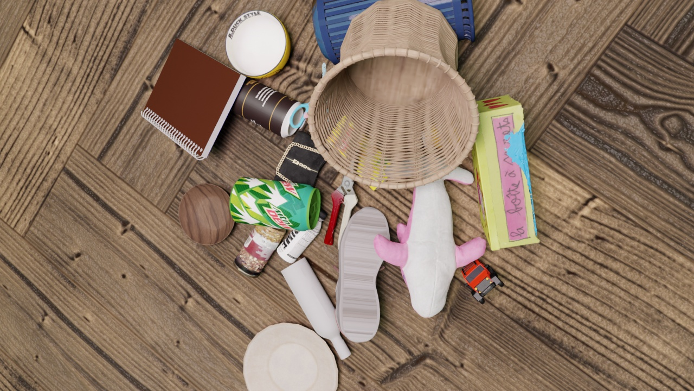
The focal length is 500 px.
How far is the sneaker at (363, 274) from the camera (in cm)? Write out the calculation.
Opposite edges: (368, 207), (352, 341)
Actual size parallel to the image plane ≈ 24.2 cm
Size in pixels = √((368 - 352)² + (341 - 207)²) = 135 px
Distance from the camera = focal length · actual size / size in pixels = 500 · 24.2 / 135 = 89.6 cm
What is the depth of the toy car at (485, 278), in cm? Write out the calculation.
Opposite edges: (460, 269), (484, 302)
Actual size parallel to the image plane ≈ 6.8 cm
Size in pixels = √((484 - 460)² + (302 - 269)²) = 41 px
Distance from the camera = focal length · actual size / size in pixels = 500 · 6.8 / 41 = 82.9 cm
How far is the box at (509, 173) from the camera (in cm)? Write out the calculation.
Opposite edges: (492, 97), (511, 247)
Actual size parallel to the image plane ≈ 23.6 cm
Size in pixels = √((511 - 492)² + (247 - 97)²) = 151 px
Distance from the camera = focal length · actual size / size in pixels = 500 · 23.6 / 151 = 78.1 cm
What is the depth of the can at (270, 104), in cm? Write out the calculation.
Opposite edges: (238, 92), (304, 122)
Actual size parallel to the image plane ≈ 13.3 cm
Size in pixels = √((304 - 238)² + (122 - 92)²) = 72 px
Distance from the camera = focal length · actual size / size in pixels = 500 · 13.3 / 72 = 92.4 cm
